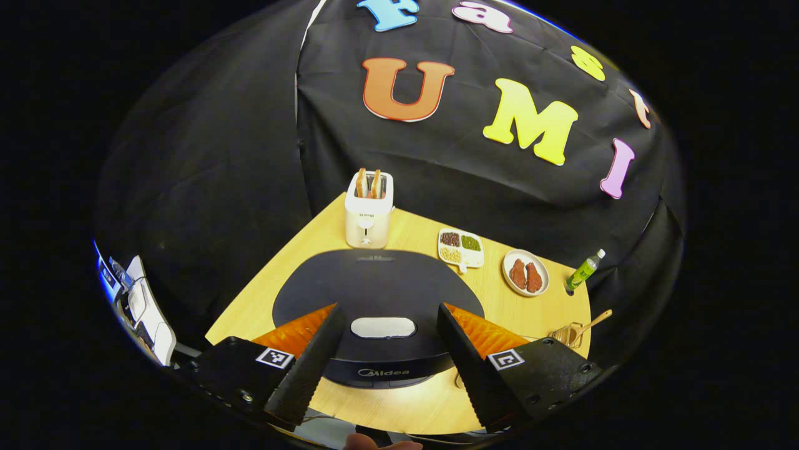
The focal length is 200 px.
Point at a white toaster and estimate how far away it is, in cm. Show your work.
Position in the image: (368, 209)
Opposite edges: (344, 210), (391, 210)
Span in pixels = 391 - 344 = 47 px
Physical span ≈ 10.6 cm
Distance from the camera = focal length * physical span / span in pixels = 200 * 10.6 / 47 = 45.1 cm
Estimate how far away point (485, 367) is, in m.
0.062
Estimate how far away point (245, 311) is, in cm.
31.8
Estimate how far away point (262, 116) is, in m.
0.475
